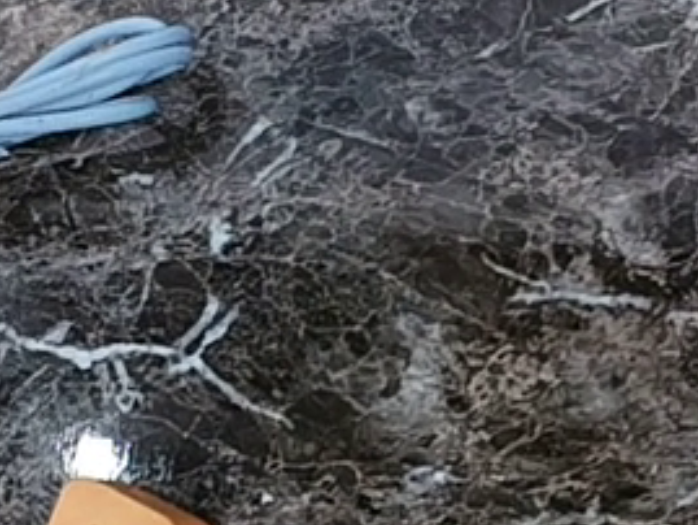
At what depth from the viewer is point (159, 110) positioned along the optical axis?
0.362 m

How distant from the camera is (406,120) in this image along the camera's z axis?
1.101 feet

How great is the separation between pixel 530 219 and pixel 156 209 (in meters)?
0.145

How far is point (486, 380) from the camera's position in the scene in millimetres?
296

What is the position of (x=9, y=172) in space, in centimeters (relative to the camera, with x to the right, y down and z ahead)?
(-14.9, -4.1, 37.1)

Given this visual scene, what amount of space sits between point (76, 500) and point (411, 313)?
0.132m

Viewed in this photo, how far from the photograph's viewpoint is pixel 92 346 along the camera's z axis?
334 millimetres

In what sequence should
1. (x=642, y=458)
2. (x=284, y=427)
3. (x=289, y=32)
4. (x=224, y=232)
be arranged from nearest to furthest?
(x=642, y=458)
(x=284, y=427)
(x=224, y=232)
(x=289, y=32)

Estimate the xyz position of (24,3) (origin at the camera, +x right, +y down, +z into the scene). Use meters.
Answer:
(-0.158, -0.127, 0.404)

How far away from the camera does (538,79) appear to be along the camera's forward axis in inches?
13.01

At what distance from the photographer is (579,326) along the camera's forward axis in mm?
295

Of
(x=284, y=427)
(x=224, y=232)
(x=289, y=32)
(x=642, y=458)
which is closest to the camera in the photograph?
(x=642, y=458)

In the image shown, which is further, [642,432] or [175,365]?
[175,365]

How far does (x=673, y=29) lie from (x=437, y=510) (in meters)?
0.204

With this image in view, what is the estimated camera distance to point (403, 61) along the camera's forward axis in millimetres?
345

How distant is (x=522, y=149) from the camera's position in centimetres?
32.2

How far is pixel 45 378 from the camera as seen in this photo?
0.334m

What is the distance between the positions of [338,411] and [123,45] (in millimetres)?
159

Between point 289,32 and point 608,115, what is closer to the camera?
point 608,115

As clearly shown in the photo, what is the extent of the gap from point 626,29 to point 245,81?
153 mm

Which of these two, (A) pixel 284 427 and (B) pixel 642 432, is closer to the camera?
(B) pixel 642 432

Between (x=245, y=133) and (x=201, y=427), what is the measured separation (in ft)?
0.379

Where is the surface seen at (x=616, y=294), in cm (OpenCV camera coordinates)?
(9.2, 1.0, 29.6)
